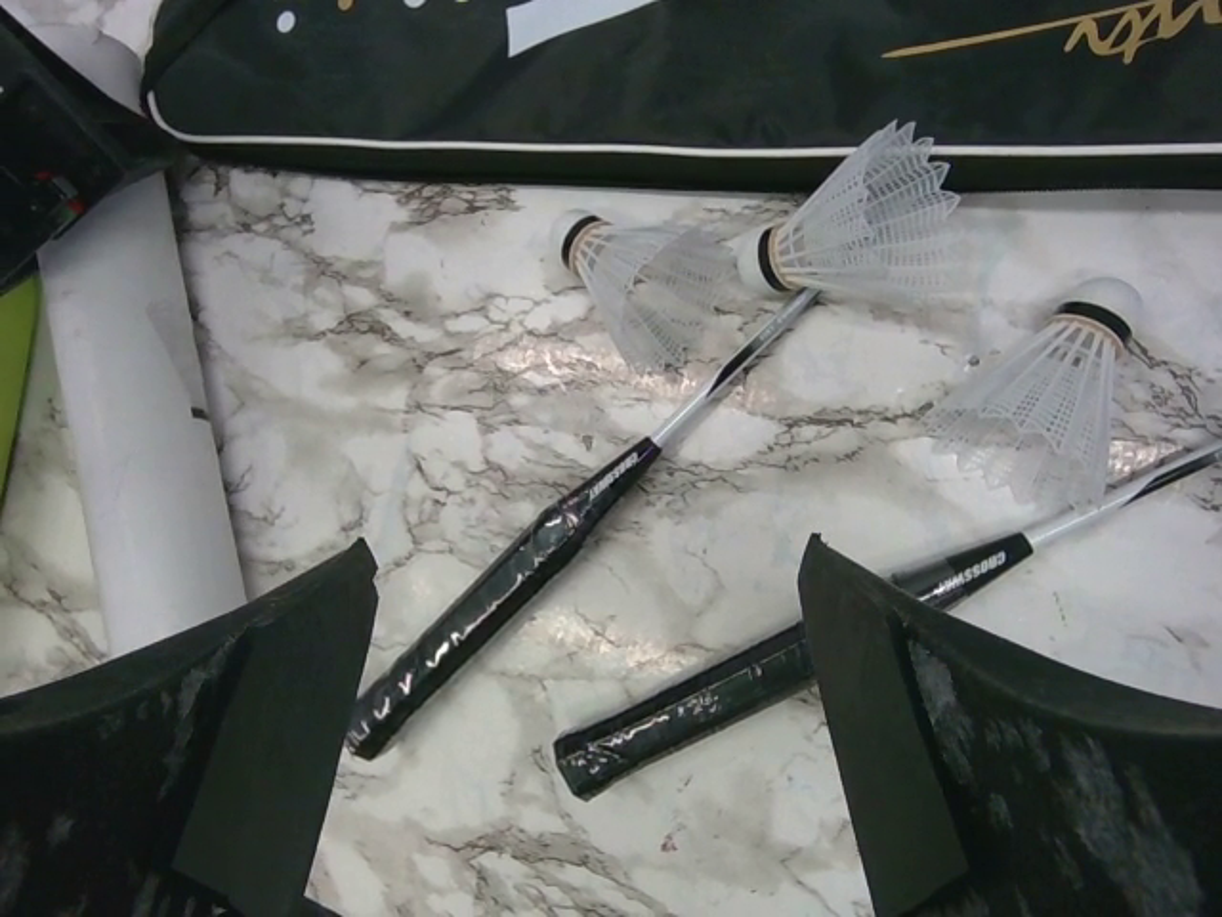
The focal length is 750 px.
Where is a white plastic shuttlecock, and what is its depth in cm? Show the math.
Pixel: (1028, 421)
Edges: (1018, 346), (1108, 453)
Size in the image = √((1108 − 1018)² + (453 − 346)²) = 140 px
Actual size ≈ 4.7 cm
Depth = focal length × actual size ÷ size in the image = 750 × 4.7 ÷ 140 = 25.2 cm
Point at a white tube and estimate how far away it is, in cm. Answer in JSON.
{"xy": [167, 572], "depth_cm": 35.8}
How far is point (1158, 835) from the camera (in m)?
0.06
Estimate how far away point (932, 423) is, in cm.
29.5
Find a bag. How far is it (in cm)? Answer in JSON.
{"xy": [673, 94], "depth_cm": 31.3}
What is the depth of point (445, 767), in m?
0.37
